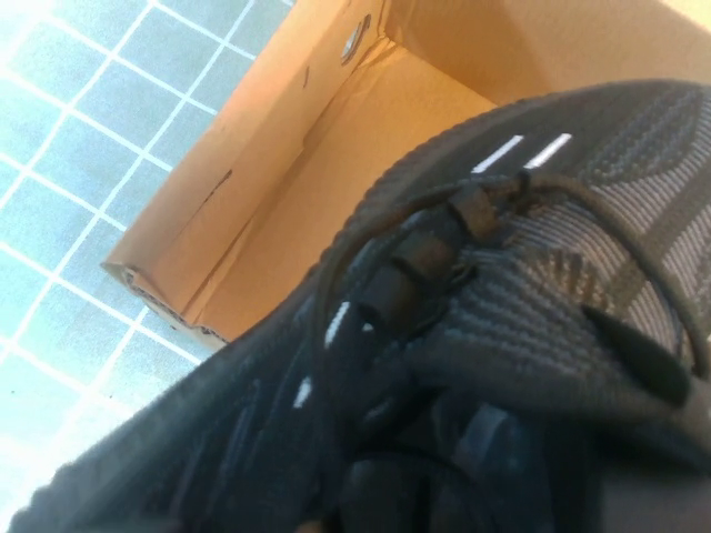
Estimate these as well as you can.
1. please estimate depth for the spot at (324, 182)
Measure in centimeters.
roughly 36.8 cm
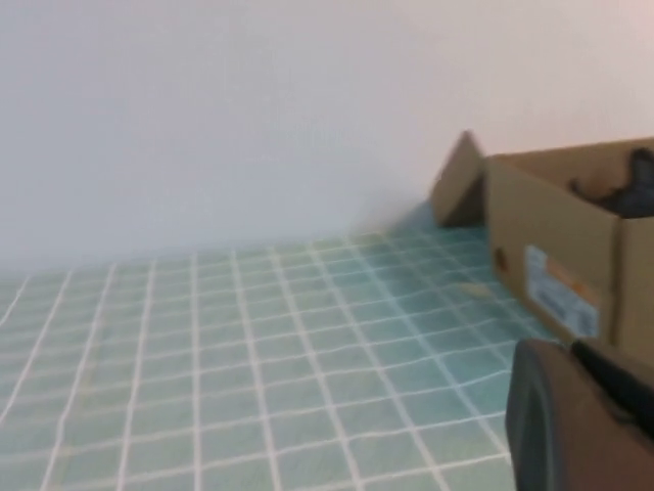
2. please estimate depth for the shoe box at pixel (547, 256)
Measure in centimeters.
roughly 50.3 cm
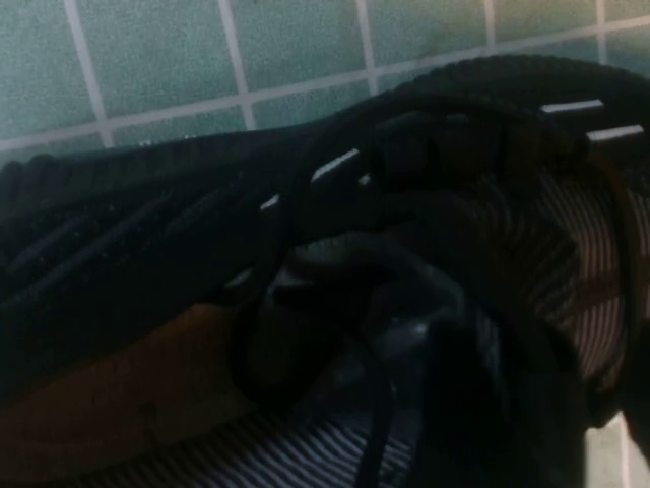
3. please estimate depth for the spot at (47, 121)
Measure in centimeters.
roughly 17.2 cm
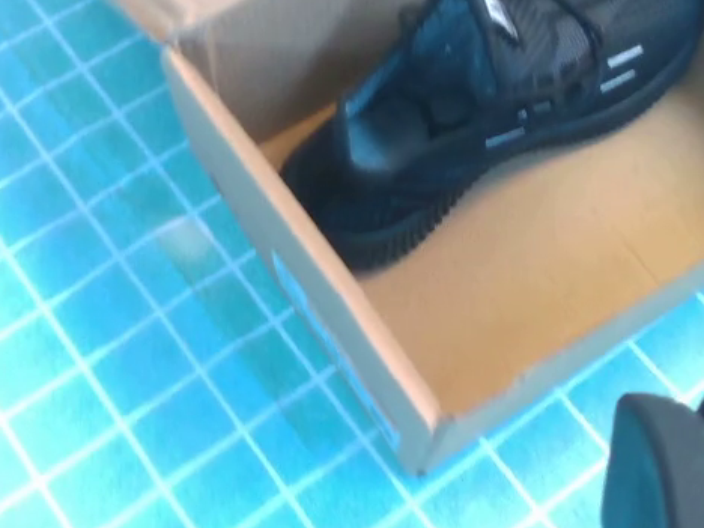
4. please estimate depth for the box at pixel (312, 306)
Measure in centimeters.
roughly 44.2 cm
